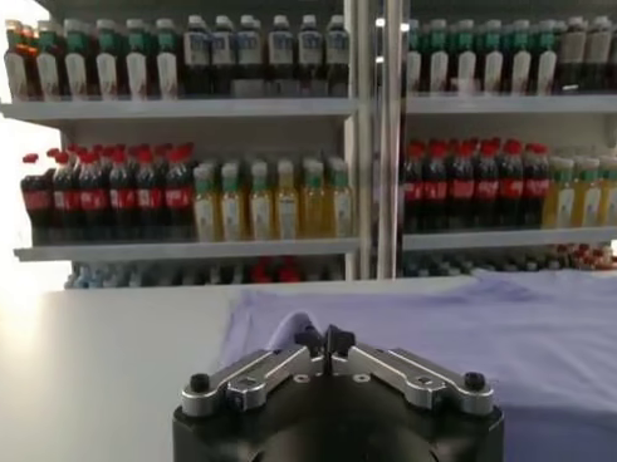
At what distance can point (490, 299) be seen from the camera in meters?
0.508

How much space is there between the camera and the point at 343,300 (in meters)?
0.507

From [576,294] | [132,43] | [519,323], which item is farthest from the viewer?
[132,43]

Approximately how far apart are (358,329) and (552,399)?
0.182 m

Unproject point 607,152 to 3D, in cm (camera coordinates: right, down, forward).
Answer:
(94.8, -24.9, 131.4)

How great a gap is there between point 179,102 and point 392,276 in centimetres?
67.7

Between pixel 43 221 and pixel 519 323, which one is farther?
pixel 43 221

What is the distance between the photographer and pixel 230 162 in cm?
114.6

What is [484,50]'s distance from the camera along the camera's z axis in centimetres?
110.5

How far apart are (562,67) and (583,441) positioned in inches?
44.93

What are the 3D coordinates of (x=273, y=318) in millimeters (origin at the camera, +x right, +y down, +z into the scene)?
(-40, 98, 462)

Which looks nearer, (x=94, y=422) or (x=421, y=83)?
(x=94, y=422)

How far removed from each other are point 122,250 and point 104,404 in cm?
79.8

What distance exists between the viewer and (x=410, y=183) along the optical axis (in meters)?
1.105

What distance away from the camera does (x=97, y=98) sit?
1038 millimetres

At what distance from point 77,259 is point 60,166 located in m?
0.247

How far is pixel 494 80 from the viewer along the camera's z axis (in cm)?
110.5

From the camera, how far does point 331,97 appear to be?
1.088 m

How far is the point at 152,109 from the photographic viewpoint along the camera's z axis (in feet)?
3.313

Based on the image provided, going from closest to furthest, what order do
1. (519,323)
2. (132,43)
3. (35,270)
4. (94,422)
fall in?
(94,422) < (519,323) < (132,43) < (35,270)

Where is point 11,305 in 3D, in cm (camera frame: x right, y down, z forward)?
(-36.7, 9.2, 49.8)

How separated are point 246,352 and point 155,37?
0.936 metres

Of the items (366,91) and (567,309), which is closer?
(567,309)
